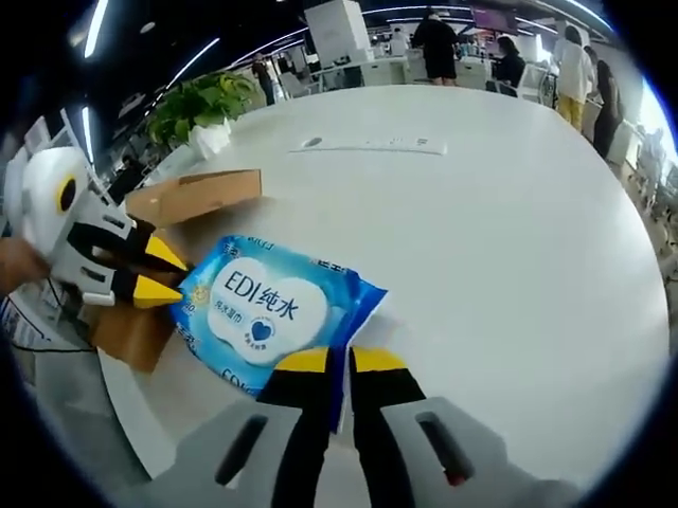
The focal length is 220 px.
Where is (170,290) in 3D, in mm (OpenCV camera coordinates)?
(-144, 34, 146)

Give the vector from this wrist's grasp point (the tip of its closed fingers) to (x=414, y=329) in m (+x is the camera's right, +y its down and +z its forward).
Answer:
(0.043, 0.002, 0.020)

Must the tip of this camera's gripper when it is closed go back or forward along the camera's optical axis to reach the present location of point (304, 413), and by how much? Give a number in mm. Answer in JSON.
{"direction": "back", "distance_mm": 73}

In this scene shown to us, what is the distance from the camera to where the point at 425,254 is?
0.186 m

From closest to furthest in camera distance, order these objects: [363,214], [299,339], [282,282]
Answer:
[299,339], [282,282], [363,214]

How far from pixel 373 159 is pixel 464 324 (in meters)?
0.261

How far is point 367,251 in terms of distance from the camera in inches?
8.05

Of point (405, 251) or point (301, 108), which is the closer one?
point (405, 251)

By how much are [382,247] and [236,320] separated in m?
0.140

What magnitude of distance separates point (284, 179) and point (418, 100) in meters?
0.465

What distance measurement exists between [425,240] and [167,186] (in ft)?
1.718

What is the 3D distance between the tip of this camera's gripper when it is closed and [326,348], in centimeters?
2.4

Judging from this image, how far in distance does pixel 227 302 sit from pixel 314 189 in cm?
19.0

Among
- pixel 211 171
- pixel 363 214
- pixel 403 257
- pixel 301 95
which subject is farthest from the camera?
pixel 301 95

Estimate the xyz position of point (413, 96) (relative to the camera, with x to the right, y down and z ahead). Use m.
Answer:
(0.219, -0.456, 0.523)

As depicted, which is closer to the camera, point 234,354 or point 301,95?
point 234,354

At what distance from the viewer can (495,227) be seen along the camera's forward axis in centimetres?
18.3

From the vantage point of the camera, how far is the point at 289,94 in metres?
2.452

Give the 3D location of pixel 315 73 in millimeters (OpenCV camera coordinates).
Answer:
(-382, -2707, 2617)

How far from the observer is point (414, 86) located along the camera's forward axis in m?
0.639

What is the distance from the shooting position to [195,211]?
8.15 inches

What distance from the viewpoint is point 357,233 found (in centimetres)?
22.2

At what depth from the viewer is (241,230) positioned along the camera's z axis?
0.279 meters

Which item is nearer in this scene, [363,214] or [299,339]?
[299,339]

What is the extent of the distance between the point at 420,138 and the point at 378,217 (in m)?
0.209

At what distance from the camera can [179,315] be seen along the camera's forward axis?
154mm

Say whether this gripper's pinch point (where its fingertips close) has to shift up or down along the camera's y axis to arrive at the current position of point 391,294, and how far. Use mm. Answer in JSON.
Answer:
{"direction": "up", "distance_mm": 20}
